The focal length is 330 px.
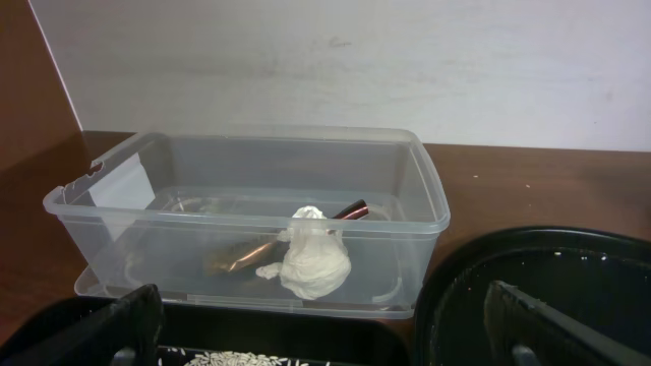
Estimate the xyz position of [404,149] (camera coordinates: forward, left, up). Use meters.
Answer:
(0.374, -0.088, 0.039)

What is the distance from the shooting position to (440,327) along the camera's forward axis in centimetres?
27.6

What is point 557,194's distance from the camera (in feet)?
1.530

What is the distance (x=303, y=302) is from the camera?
29.1cm

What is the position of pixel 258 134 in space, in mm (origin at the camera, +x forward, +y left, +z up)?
(399, 81, 60)

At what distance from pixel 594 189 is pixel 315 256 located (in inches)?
17.85

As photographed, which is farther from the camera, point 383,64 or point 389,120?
point 389,120

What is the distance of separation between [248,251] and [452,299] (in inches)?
7.42

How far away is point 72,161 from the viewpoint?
0.549 m

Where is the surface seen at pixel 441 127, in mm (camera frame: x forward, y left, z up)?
(598, -210, 103)

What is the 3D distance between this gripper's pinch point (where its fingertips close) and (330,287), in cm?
19.4

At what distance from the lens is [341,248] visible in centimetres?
25.9

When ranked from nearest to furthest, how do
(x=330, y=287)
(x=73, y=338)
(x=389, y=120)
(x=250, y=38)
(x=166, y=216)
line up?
(x=73, y=338)
(x=166, y=216)
(x=330, y=287)
(x=250, y=38)
(x=389, y=120)

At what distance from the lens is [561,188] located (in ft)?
1.575

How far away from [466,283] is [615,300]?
0.435 feet

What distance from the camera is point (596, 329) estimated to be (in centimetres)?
27.4

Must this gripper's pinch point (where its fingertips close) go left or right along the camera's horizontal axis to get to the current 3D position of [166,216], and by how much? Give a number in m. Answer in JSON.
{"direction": "left", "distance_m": 0.121}

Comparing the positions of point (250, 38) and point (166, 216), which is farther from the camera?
point (250, 38)

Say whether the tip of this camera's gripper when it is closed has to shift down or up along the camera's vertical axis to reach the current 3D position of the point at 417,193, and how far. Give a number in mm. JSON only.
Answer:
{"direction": "up", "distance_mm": 25}

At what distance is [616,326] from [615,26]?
0.462 metres

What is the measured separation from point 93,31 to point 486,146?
28.49 inches

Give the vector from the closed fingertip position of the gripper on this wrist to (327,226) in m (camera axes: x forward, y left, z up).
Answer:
(0.139, -0.001, 0.004)

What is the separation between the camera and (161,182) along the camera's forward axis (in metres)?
0.411

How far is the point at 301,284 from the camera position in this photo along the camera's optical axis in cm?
28.4

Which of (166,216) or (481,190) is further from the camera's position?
(481,190)

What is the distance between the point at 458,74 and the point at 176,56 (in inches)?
19.10

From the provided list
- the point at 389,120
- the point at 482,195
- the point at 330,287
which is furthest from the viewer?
the point at 389,120
